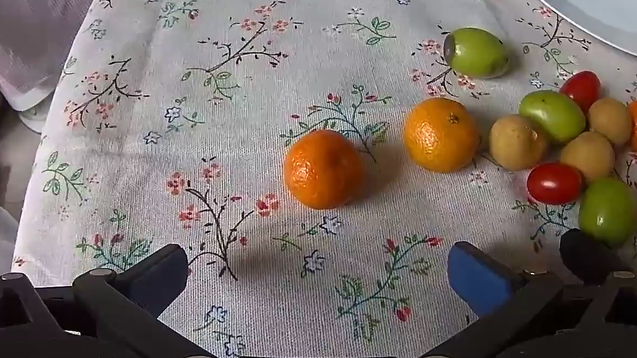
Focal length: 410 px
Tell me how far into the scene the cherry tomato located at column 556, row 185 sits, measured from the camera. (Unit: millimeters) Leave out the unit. 160
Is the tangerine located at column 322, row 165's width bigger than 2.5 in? no
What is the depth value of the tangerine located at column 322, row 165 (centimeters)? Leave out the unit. 16.1
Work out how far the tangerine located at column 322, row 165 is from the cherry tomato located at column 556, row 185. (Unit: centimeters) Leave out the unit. 10.5
